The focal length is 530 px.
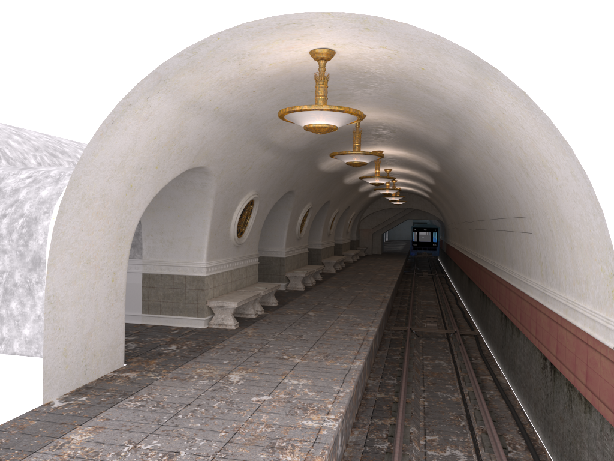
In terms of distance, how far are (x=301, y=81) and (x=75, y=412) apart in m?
4.92

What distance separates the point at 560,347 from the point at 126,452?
16.4ft

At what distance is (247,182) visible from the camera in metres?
10.7

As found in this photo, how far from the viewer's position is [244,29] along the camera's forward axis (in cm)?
533

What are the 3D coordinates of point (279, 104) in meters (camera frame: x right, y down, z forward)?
(-0.42, -1.92, 8.13)

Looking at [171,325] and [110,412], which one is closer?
[110,412]

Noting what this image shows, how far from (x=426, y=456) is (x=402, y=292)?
16804mm

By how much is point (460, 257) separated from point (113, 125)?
18692 mm

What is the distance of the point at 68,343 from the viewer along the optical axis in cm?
609

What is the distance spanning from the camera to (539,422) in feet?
25.7

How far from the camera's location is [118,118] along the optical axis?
18.6ft

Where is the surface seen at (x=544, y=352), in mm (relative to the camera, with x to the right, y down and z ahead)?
(3224, 1655, 7211)

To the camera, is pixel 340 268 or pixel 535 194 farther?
pixel 340 268

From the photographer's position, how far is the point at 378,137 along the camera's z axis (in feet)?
40.2

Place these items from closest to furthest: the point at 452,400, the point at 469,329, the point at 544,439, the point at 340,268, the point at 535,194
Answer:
the point at 535,194
the point at 544,439
the point at 452,400
the point at 469,329
the point at 340,268

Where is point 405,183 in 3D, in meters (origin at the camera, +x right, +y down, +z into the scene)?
(4.74, -2.23, 25.56)

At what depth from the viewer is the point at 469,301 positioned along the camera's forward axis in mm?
18688

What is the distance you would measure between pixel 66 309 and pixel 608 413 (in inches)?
222

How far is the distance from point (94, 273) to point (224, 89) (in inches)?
110

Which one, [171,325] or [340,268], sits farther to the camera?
[340,268]

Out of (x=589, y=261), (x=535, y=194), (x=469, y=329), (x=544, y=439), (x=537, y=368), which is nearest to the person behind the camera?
(x=589, y=261)

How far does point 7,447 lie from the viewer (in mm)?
4618

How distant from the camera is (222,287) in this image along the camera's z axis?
1080 cm
